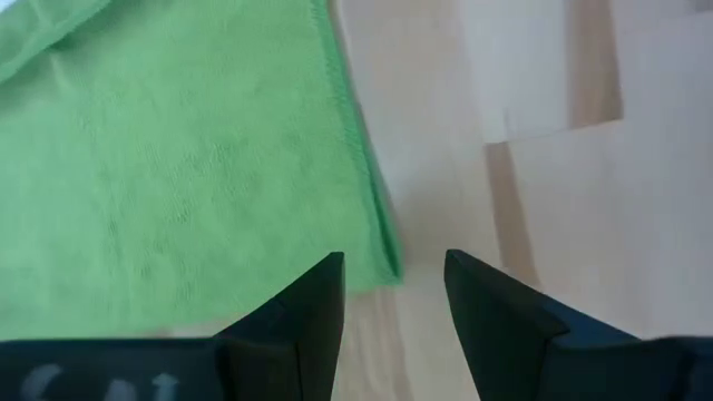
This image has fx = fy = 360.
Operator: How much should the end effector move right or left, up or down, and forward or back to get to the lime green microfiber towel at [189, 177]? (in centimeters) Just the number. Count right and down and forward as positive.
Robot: [-9.6, -0.6, +7.8]
